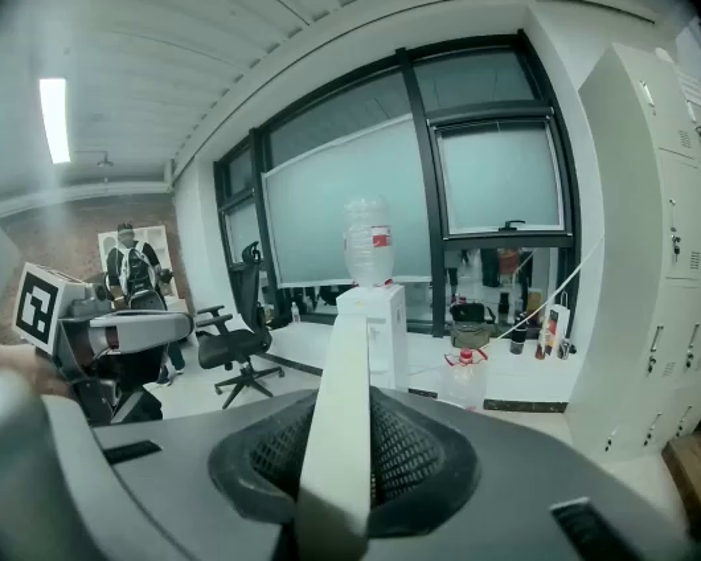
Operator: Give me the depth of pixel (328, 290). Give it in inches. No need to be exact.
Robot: 75 in
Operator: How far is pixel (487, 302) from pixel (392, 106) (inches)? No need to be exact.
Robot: 67 in
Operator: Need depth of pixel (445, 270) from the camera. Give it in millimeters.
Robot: 1299 mm
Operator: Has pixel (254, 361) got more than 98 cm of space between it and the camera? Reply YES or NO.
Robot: YES
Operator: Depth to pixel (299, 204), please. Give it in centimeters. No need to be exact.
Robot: 182 cm
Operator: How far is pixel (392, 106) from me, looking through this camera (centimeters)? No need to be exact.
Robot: 126 cm
